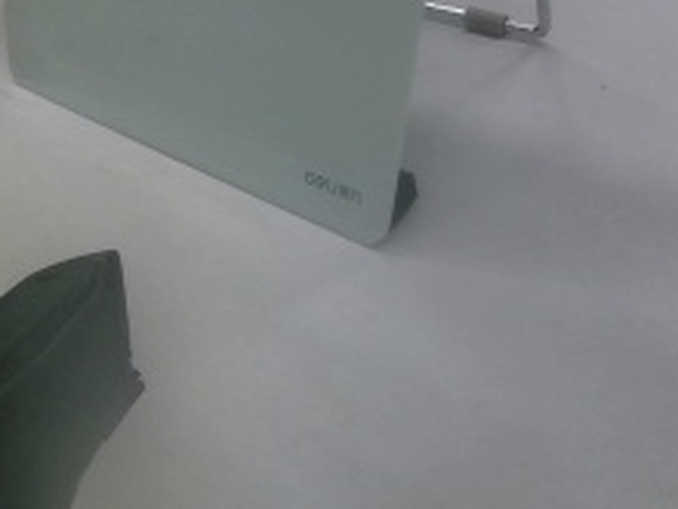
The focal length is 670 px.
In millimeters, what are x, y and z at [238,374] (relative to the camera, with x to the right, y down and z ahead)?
(-25, 30, 173)

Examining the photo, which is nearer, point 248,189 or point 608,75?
point 248,189

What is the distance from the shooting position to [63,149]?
0.260m

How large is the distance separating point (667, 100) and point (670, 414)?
0.134 metres

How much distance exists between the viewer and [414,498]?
14.3 cm

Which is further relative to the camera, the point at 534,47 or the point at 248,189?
the point at 534,47

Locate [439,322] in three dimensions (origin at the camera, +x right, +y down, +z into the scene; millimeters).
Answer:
(26, 18, 176)

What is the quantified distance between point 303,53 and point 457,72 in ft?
0.309

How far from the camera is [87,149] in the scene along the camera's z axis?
0.258 meters

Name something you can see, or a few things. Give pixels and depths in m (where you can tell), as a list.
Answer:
- whiteboard [223, 16]: 0.209 m
- wire stand [491, 20]

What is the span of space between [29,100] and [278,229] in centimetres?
15.4

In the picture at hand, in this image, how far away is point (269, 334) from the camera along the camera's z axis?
0.181 metres

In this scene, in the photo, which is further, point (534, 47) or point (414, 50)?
point (534, 47)

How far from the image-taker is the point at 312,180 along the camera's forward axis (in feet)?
0.676

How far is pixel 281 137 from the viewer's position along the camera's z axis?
0.685 feet

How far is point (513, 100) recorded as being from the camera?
0.809 ft

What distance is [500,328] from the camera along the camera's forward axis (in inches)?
6.76

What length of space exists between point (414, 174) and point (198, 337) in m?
0.089
